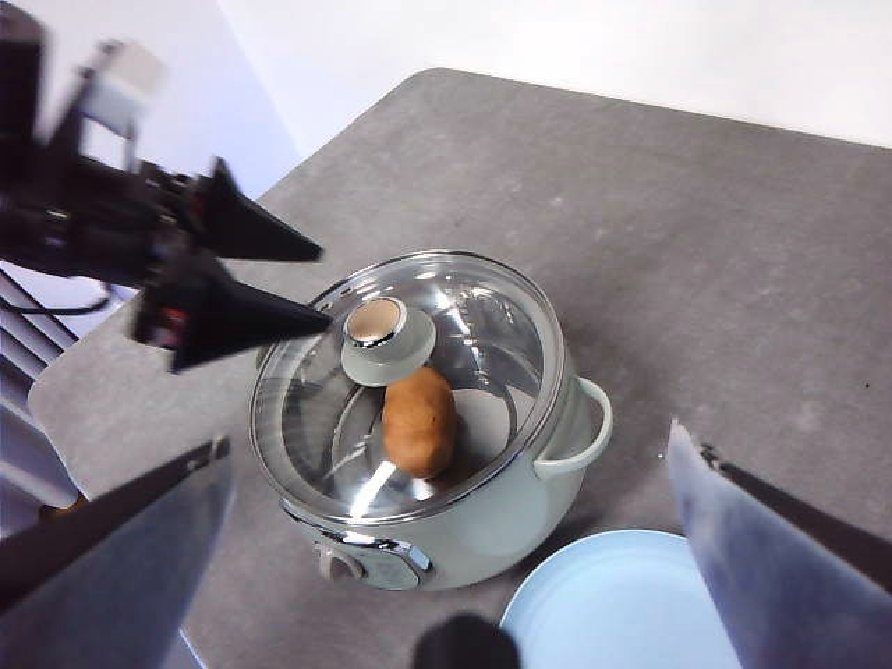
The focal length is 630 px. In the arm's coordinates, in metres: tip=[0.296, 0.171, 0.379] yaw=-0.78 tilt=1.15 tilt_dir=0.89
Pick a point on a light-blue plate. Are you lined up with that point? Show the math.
Light-blue plate: pixel (618, 600)
Where the gripper would land if lowered vertically: below the picture
Offset right in the picture ≈ 0.039 m
Offset up in the picture ≈ 0.100 m
Picture right, in the arm's axes = (cos(yaw), sin(yaw)) = (cos(-0.78), sin(-0.78)) = (0.711, -0.703)
Picture up, in the arm's axes = (-sin(yaw), cos(yaw)) = (0.703, 0.711)
Move = offset right · picture right + offset up · picture up = 0.039 · (0.711, -0.703) + 0.100 · (0.703, 0.711) = (0.098, 0.044) m
New position = tip + move = (0.296, 0.171) + (0.098, 0.044) = (0.394, 0.215) m
Distance to move = √(0.098² + 0.044²) = 0.107 m
Lined up (within 0.02 m)? 0.107 ≥ 0.02, so no
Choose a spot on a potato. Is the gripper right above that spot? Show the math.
Potato: pixel (420, 417)
Where the gripper would land if lowered vertically: below the picture
Offset right in the picture ≈ -0.084 m
Offset up in the picture ≈ 0.208 m
Picture right, in the arm's axes = (cos(yaw), sin(yaw)) = (cos(-0.78), sin(-0.78)) = (0.711, -0.703)
Picture up, in the arm's axes = (-sin(yaw), cos(yaw)) = (0.703, 0.711)
Move = offset right · picture right + offset up · picture up = -0.084 · (0.711, -0.703) + 0.208 · (0.703, 0.711) = (0.086, 0.207) m
New position = tip + move = (0.296, 0.171) + (0.086, 0.207) = (0.382, 0.378) m
Distance to move = √(0.086² + 0.207²) = 0.224 m
Lined up (within 0.02 m)? 0.224 ≥ 0.02, so no
